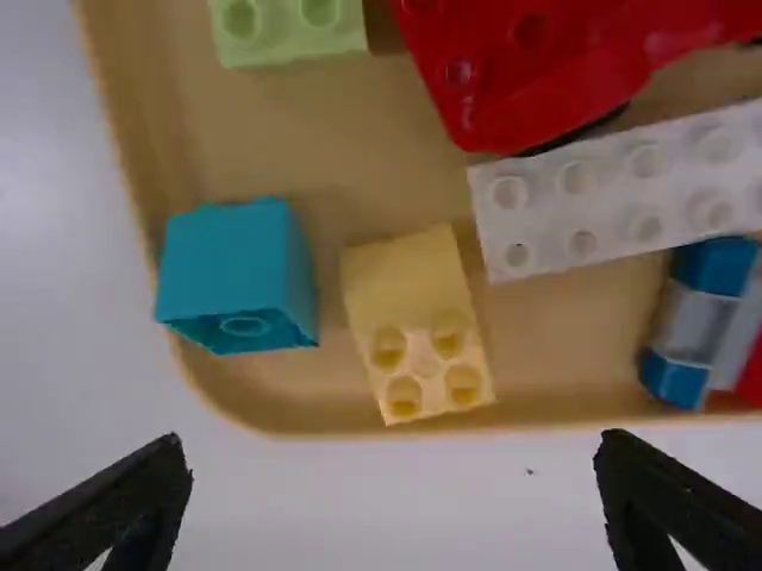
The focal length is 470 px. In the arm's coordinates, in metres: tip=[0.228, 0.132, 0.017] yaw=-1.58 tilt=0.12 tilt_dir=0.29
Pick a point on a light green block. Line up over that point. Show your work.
Light green block: pixel (287, 24)
Spot straight below the gripper: (397, 375)
Offset right in the image ≈ -0.023 m
Offset up in the image ≈ 0.085 m
Image right, in the arm's axes = (cos(yaw), sin(yaw)) = (cos(-1.58), sin(-1.58)) = (-0.009, -1.000)
Image up, in the arm's axes = (-sin(yaw), cos(yaw)) = (1.000, -0.009)
Move = offset right × image right + offset up × image up = -0.023 × (-0.009, -1.000) + 0.085 × (1.000, -0.009) = (0.085, 0.022) m
New position = tip + move = (0.228, 0.132) + (0.085, 0.022) = (0.313, 0.154) m
Distance to move = √(0.085² + 0.022²) = 0.088 m
Lined up to begin with (within 0.02 m)? 0.088 ≥ 0.02, so no
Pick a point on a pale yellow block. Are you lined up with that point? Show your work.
Pale yellow block: pixel (423, 322)
Spot straight below the gripper: (397, 375)
Offset right in the image ≈ 0.006 m
Offset up in the image ≈ 0.016 m
Image right, in the arm's axes = (cos(yaw), sin(yaw)) = (cos(-1.58), sin(-1.58)) = (-0.009, -1.000)
Image up, in the arm's axes = (-sin(yaw), cos(yaw)) = (1.000, -0.009)
Move = offset right × image right + offset up × image up = 0.006 × (-0.009, -1.000) + 0.016 × (1.000, -0.009) = (0.016, -0.006) m
New position = tip + move = (0.228, 0.132) + (0.016, -0.006) = (0.244, 0.126) m
Distance to move = √(0.016² + (-0.006)²) = 0.017 m
Lined up (within 0.02 m)? 0.017 < 0.02, so yes
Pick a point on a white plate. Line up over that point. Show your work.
White plate: pixel (613, 192)
Spot straight below the gripper: (397, 375)
Offset right in the image ≈ 0.051 m
Offset up in the image ≈ 0.049 m
Image right, in the arm's axes = (cos(yaw), sin(yaw)) = (cos(-1.58), sin(-1.58)) = (-0.009, -1.000)
Image up, in the arm's axes = (-sin(yaw), cos(yaw)) = (1.000, -0.009)
Move = offset right × image right + offset up × image up = 0.051 × (-0.009, -1.000) + 0.049 × (1.000, -0.009) = (0.049, -0.051) m
New position = tip + move = (0.228, 0.132) + (0.049, -0.051) = (0.277, 0.081) m
Distance to move = √(0.049² + (-0.051)²) = 0.071 m
Lined up to begin with (within 0.02 m)? 0.071 ≥ 0.02, so no
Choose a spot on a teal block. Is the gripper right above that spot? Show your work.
Teal block: pixel (232, 265)
Spot straight below the gripper: (397, 375)
Offset right in the image ≈ -0.041 m
Offset up in the image ≈ 0.032 m
Image right, in the arm's axes = (cos(yaw), sin(yaw)) = (cos(-1.58), sin(-1.58)) = (-0.009, -1.000)
Image up, in the arm's axes = (-sin(yaw), cos(yaw)) = (1.000, -0.009)
Move = offset right × image right + offset up × image up = -0.041 × (-0.009, -1.000) + 0.032 × (1.000, -0.009) = (0.032, 0.041) m
New position = tip + move = (0.228, 0.132) + (0.032, 0.041) = (0.260, 0.173) m
Distance to move = √(0.032² + 0.041²) = 0.052 m
Lined up (within 0.02 m)? 0.052 ≥ 0.02, so no
